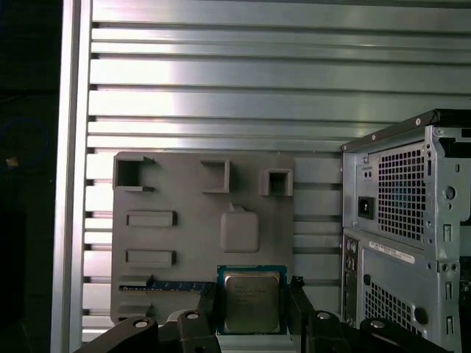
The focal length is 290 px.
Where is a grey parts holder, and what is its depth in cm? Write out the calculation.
Location: (192, 213)
Endpoints: (112, 236), (291, 238)
Span in the image = sqrt((291 - 112)^2 + (238 - 236)^2) = 179 px
True span: about 21.7 cm
Depth = focal length * true span / span in the image = 290 * 21.7 / 179 = 35.2 cm
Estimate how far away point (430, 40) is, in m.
0.372
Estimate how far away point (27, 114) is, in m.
1.220
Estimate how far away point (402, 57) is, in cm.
37.1
